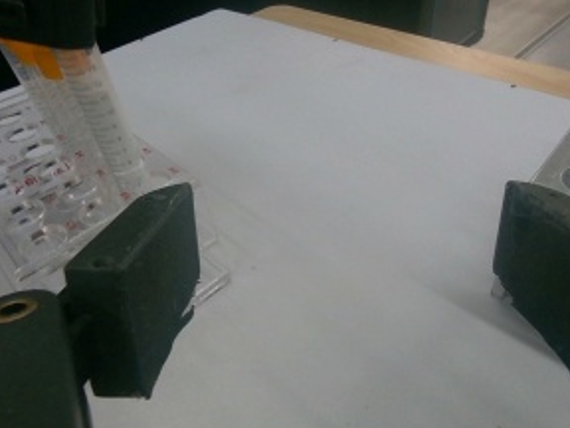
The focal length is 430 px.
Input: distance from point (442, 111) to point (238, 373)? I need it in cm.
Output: 26.1 cm
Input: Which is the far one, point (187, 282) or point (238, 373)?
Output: point (238, 373)
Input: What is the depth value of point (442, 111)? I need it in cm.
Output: 34.4 cm
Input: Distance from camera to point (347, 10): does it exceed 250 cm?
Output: nope
